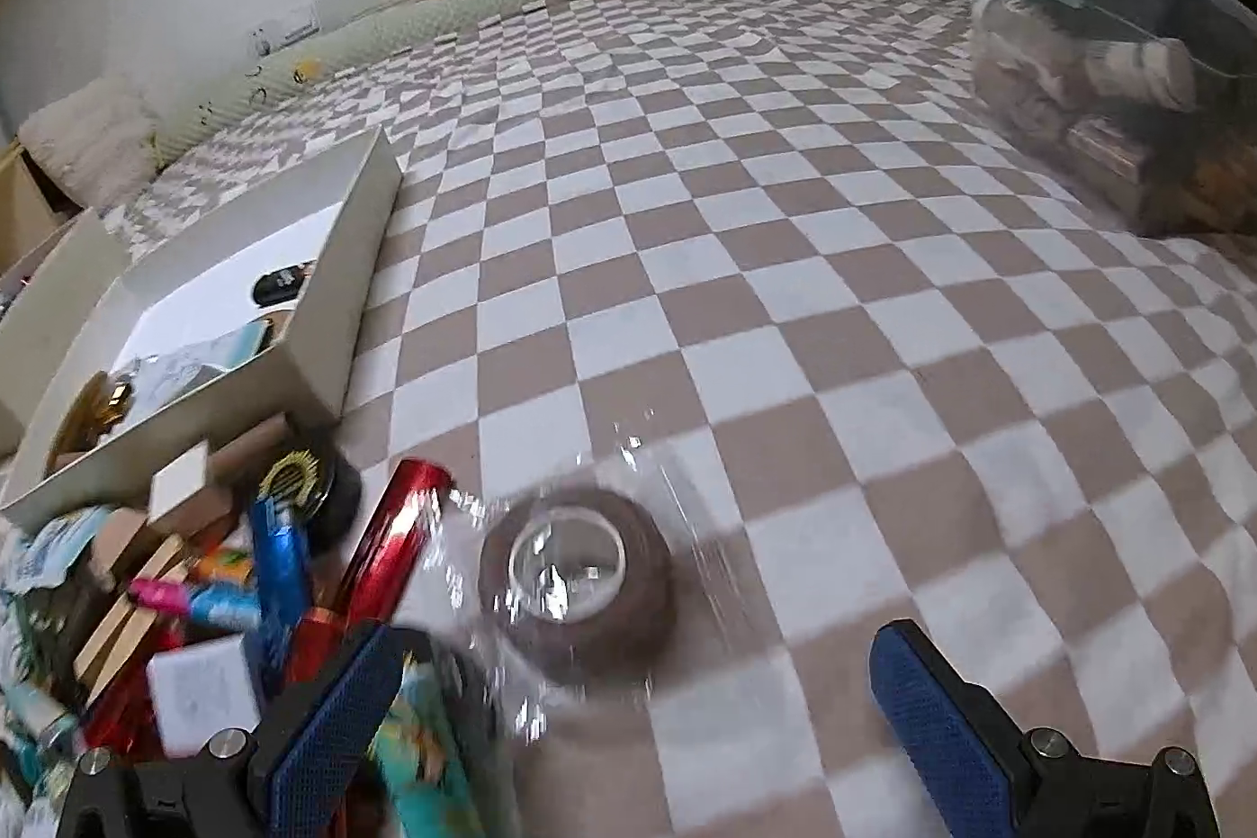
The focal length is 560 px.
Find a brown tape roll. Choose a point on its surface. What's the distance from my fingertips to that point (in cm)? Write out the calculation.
Where the fingertips would meet: pixel (643, 618), depth: about 12.9 cm
Brown tape roll: pixel (576, 567), depth: about 13.6 cm
Forward = object depth - fingertip depth = 13.6 - 12.9 = 0.7 cm
Right of the fingertips: about -1.7 cm
Down from the fingertips: about -1.1 cm
Total distance = sqrt(forward^2 + right^2 + down^2) = sqrt(0.7^2 + (-1.7)^2 + (-1.1)^2) = 2.1 cm
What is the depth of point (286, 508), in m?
0.157
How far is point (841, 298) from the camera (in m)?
0.211
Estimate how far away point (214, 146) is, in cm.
65.6
